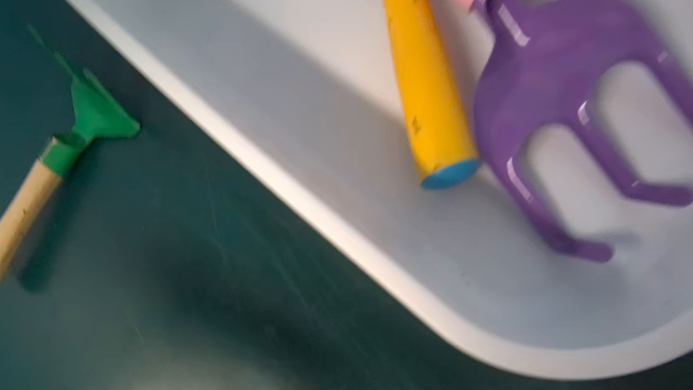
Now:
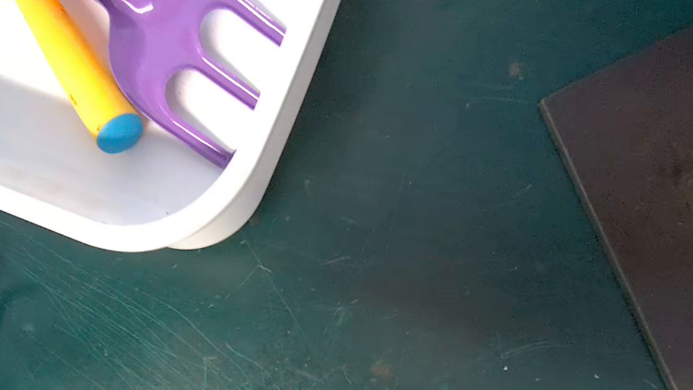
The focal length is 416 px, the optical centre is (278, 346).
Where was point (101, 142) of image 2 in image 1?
[428, 180]
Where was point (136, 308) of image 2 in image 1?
[390, 359]
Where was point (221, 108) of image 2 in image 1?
[574, 177]
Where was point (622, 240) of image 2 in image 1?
out of view
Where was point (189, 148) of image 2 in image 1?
[523, 216]
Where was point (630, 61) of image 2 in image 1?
out of view
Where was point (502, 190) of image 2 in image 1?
out of view
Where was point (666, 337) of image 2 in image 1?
out of view
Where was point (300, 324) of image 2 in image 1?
out of view
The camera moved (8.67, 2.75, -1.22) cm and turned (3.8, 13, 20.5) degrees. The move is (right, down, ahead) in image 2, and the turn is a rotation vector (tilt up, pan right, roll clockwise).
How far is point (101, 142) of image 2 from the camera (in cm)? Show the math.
Match in image 1: (428, 180)
Lens distortion: small, but non-square pixels can throw off triangulation
Depth by eye ≈ 20.9 cm
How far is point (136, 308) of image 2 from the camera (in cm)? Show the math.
Match in image 1: (390, 359)
Lens distortion: small
Corrected for the turn = (390, 359) rotated by (-3.8, -13, -20.5) degrees = (297, 363)
Parallax in x = 297 - 136 = 161 px
Pixels from centre = 297 - 278 = 19 px
Depth = (focal length × move right - pixels from centre × move ahead) / parallax = (416 × 8.67 - 19 × (-1.22)) / 161 = (3606.72 - (-23.18)) / 161 = 3629.9 / 161 = 22.5 cm
